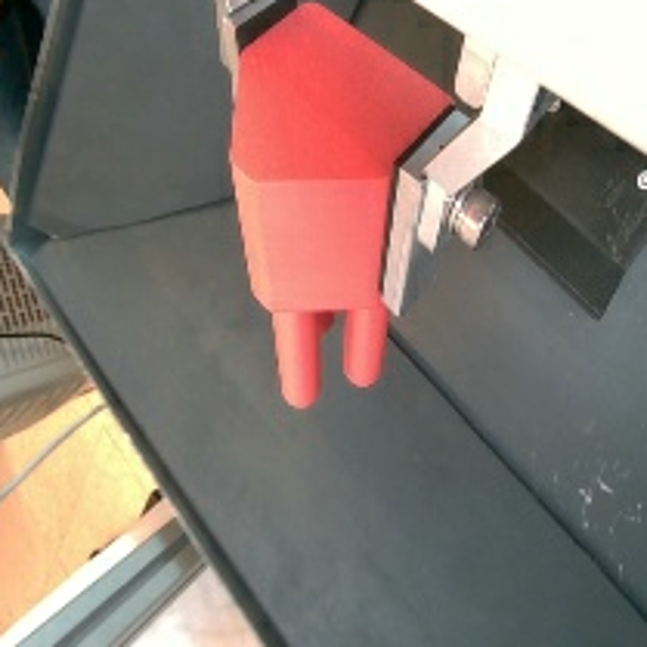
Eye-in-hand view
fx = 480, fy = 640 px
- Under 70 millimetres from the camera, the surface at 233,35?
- Nope
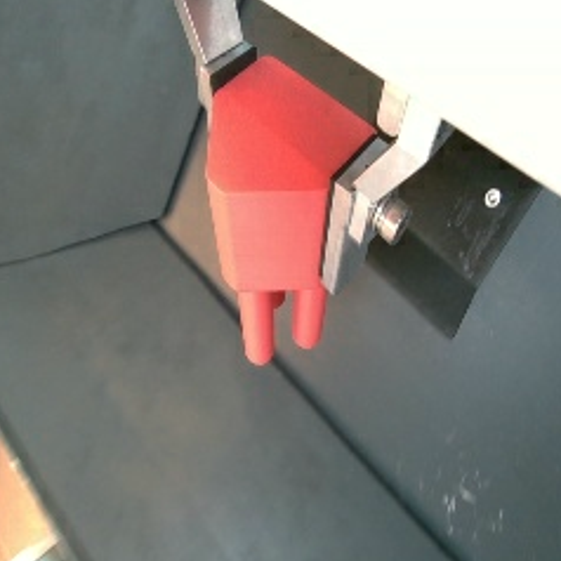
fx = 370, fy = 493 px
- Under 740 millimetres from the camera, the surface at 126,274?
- Yep
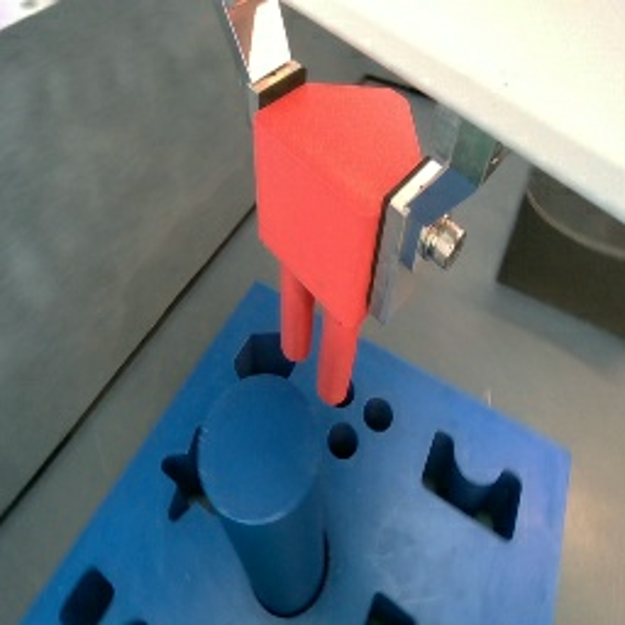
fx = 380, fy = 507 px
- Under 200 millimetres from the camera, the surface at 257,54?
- Yep
